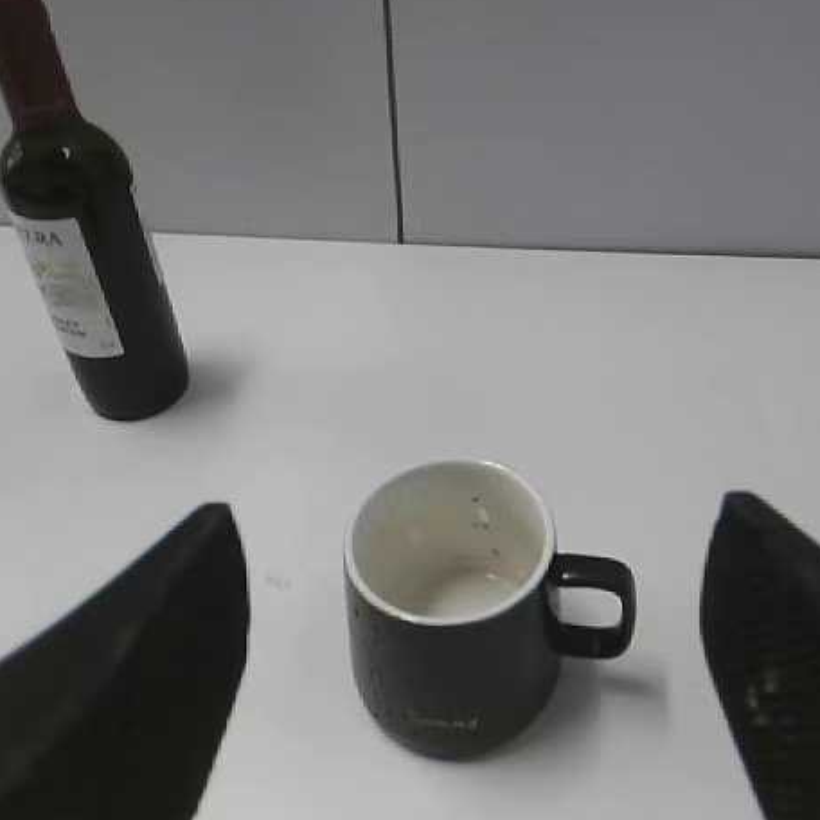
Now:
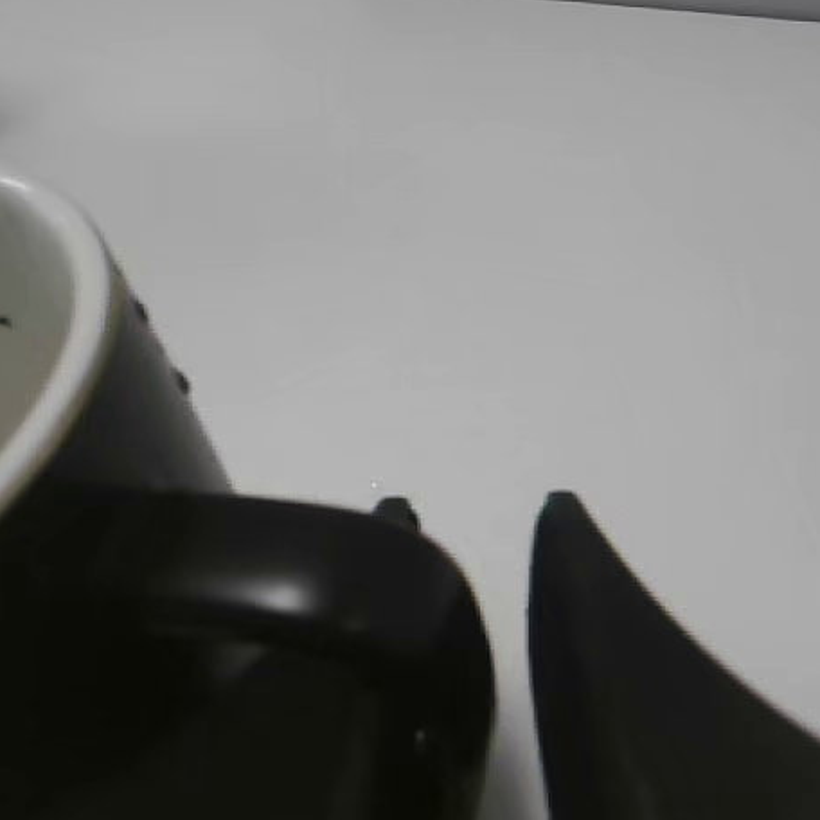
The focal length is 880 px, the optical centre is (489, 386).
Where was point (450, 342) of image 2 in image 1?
[534, 470]
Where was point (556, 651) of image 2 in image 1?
on the gripper
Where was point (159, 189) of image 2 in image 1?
[368, 409]
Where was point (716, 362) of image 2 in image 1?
[641, 465]
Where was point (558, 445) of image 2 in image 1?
[590, 508]
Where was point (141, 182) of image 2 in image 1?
[357, 406]
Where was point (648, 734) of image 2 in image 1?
on the gripper
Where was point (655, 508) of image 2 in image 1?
[632, 527]
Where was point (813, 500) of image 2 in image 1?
[686, 516]
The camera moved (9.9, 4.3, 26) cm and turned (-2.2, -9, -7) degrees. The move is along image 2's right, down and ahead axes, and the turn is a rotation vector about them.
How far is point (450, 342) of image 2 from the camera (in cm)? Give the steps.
Match in image 1: (534, 470)
Lens distortion: small
With the camera's turn undone = (534, 470) rotated by (2.2, 9, 7) degrees = (665, 451)
Disparity in x = 665 - 450 = 215 px
Pixels from centre = 665 - 489 = 176 px
Depth = (focal length * move right - pixels from centre * move ahead) / disparity = (880 * 9.9 - 176 * 26) / 215 = (8712 - 4576) / 215 = 4136 / 215 = 19.2 cm
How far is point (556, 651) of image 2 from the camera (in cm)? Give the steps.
Match in image 1: it moves with the camera, so can't triangulate
Depth ~ 11.1 cm
